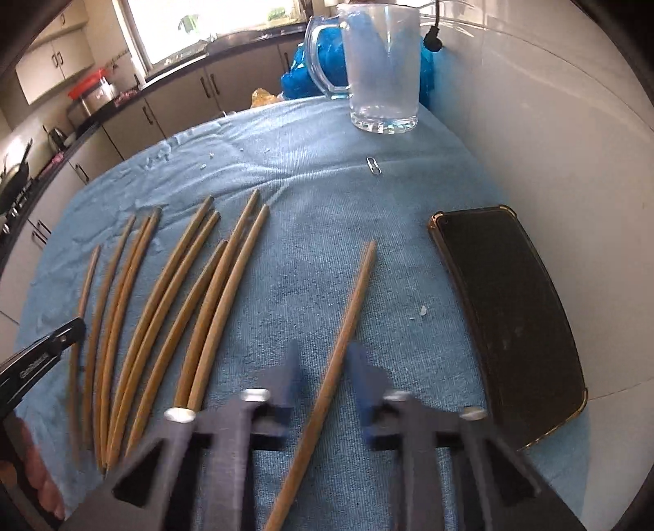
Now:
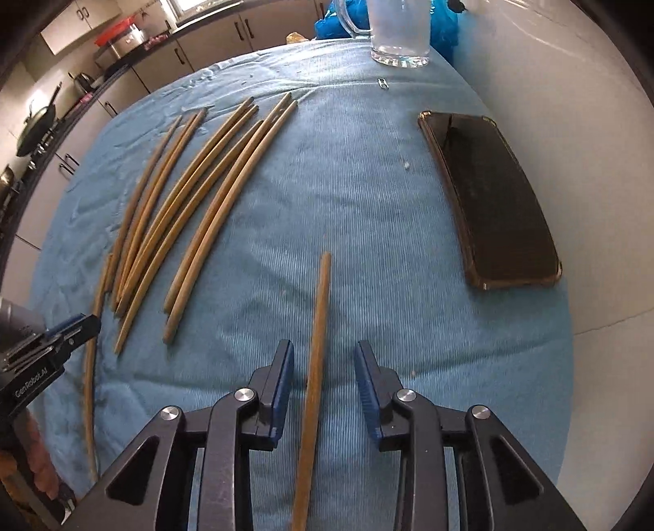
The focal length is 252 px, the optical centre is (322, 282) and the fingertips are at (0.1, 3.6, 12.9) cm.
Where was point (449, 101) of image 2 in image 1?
[454, 182]
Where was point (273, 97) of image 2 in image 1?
[237, 197]
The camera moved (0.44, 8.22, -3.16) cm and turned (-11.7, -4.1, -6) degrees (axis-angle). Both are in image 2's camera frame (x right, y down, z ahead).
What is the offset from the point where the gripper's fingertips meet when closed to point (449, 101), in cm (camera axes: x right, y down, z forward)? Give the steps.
Match in image 1: (454, 182)
Lens distortion: too large to triangulate
Estimated depth ≈ 18.6 cm
Right of the camera ≈ 13.4 cm
Down from the camera ≈ -19.0 cm
Offset = (right, down, depth) - fingertips = (13.4, -19.0, 18.6) - (0.1, 3.6, 12.9) = (13.3, -22.6, 5.7) cm
Would the fingertips close on that exact spot? no
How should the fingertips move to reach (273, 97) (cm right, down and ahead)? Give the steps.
Match in image 1: (237, 197)
Lens distortion: too large to triangulate
Estimated depth ≈ 21.8 cm
Right of the camera ≈ -5.4 cm
Down from the camera ≈ -20.3 cm
Offset = (right, down, depth) - fingertips = (-5.4, -20.3, 21.8) - (0.1, 3.6, 12.9) = (-5.5, -23.9, 8.9) cm
Would the fingertips close on that exact spot? no
